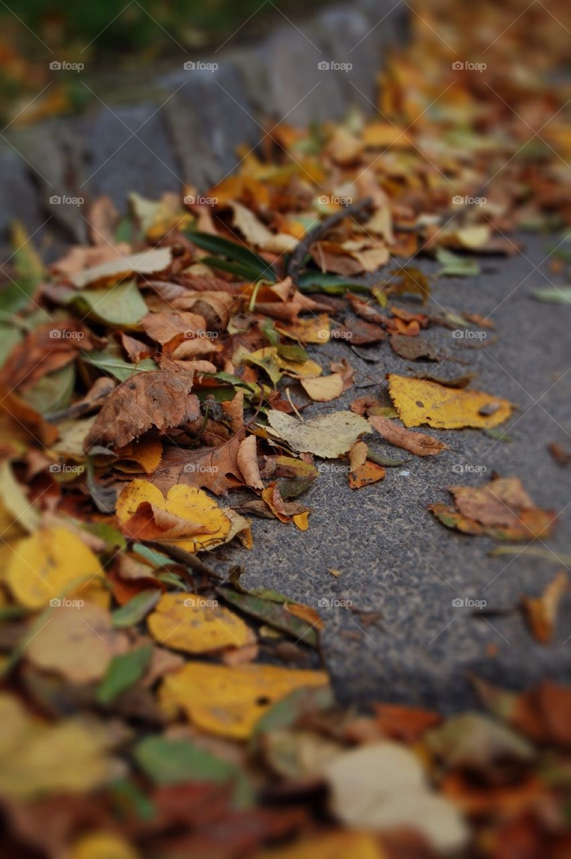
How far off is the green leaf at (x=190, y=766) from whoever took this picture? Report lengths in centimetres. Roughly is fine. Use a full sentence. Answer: Looking through the camera, the green leaf at (x=190, y=766) is about 52 centimetres away.
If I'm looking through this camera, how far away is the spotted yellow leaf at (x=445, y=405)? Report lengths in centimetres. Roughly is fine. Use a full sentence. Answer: The spotted yellow leaf at (x=445, y=405) lies at roughly 69 centimetres from the camera.
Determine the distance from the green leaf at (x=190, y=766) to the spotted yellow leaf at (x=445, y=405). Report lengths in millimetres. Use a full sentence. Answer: The actual distance between the green leaf at (x=190, y=766) and the spotted yellow leaf at (x=445, y=405) is close to 271 millimetres.
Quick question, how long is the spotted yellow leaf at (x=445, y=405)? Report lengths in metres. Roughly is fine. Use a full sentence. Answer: At full length, the spotted yellow leaf at (x=445, y=405) measures close to 0.07 metres.
